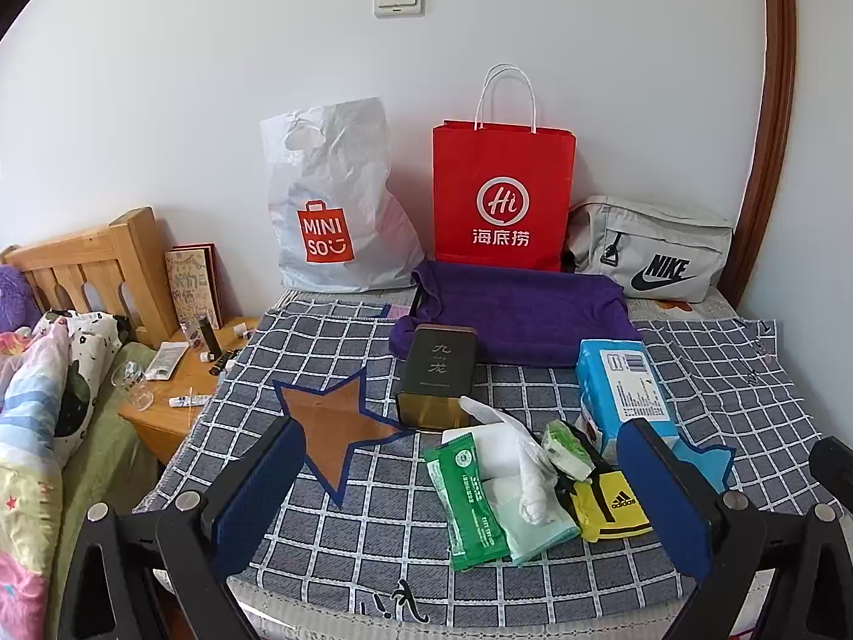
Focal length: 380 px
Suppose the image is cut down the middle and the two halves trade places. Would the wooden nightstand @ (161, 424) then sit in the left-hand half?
No.
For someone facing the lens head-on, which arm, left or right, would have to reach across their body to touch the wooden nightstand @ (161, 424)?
Left.
